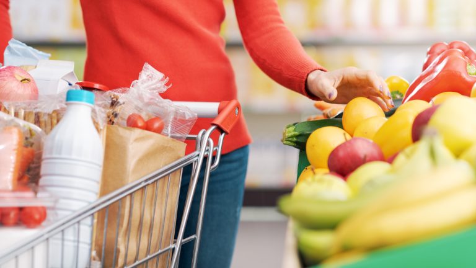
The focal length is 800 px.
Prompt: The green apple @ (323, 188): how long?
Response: Approximately 0.065 m.

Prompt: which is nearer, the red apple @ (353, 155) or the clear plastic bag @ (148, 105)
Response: The red apple.

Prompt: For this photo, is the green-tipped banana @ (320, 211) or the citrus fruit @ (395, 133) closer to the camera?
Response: The green-tipped banana.

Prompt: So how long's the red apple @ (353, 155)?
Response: Approximately 0.070 m.

